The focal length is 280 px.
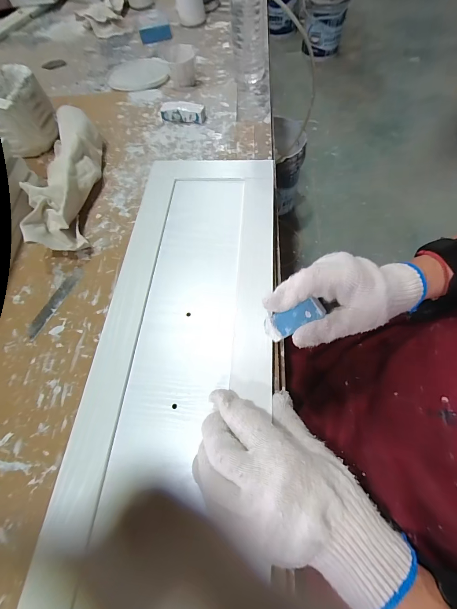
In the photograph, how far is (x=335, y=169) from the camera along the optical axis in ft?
5.137

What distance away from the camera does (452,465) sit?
217 mm

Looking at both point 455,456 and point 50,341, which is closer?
point 455,456

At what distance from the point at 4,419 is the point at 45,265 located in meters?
0.184

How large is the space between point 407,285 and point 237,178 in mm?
256

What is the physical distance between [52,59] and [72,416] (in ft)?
2.607

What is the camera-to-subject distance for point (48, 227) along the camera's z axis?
359mm

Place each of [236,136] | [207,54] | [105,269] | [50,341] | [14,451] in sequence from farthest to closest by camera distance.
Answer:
[207,54] → [236,136] → [105,269] → [50,341] → [14,451]

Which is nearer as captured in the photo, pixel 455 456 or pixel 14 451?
pixel 455 456

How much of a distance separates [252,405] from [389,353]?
0.166 meters

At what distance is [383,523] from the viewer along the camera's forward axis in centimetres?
18.8

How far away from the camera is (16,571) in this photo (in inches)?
8.72

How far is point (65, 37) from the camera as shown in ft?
2.268

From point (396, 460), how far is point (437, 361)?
97mm

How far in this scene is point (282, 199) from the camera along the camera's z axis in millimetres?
1245

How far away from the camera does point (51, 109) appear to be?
0.464 m

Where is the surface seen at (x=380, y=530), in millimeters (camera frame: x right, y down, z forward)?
(99, 147, 184)

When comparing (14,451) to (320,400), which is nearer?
(14,451)

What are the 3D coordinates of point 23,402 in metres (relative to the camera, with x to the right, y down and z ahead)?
(-0.205, 0.098, 0.283)

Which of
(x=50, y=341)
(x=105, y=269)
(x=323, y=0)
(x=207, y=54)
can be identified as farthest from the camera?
(x=323, y=0)

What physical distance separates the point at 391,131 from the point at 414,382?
1958 millimetres

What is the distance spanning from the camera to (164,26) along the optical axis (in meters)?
0.620

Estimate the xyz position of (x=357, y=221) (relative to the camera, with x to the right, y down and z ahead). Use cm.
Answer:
(62.5, -40.3, 137.0)
